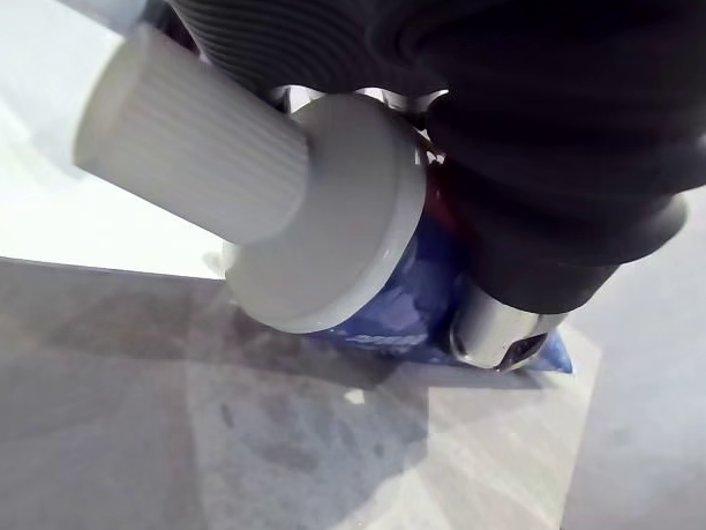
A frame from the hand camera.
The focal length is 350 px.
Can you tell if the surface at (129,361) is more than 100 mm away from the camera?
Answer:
Nope
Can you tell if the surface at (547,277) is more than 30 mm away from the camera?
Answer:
Yep
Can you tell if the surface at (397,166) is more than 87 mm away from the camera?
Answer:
Nope
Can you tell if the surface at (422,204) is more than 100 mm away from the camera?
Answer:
Nope
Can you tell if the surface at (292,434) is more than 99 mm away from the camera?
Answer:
Nope
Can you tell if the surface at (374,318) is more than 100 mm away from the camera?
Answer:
Nope
